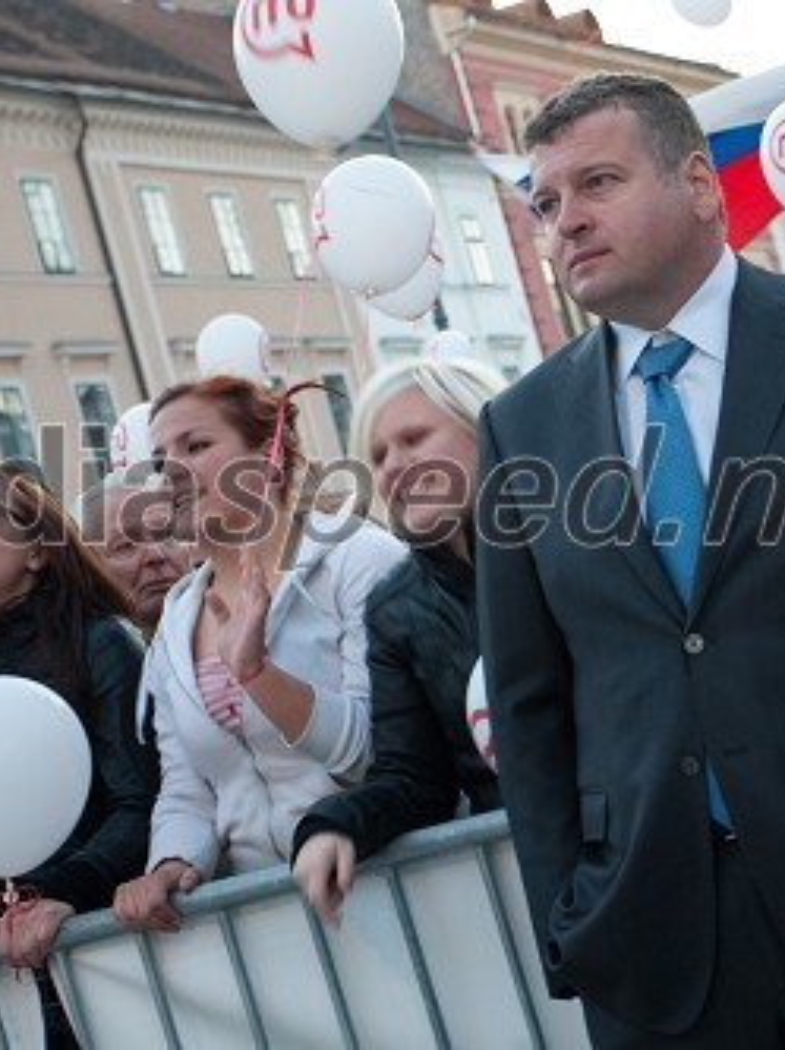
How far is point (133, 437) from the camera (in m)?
9.266
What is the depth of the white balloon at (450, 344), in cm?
1032.0
